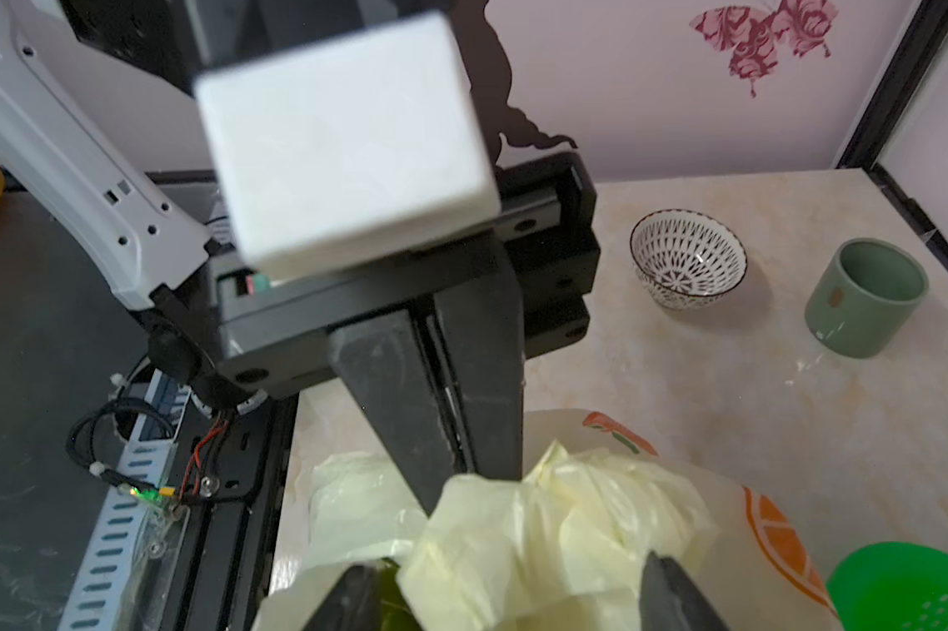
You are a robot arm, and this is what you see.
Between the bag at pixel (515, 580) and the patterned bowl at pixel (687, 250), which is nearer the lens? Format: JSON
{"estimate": "bag"}
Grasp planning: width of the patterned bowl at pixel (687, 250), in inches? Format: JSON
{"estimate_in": 3.9}
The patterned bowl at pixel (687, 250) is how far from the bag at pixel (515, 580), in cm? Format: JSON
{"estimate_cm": 54.1}
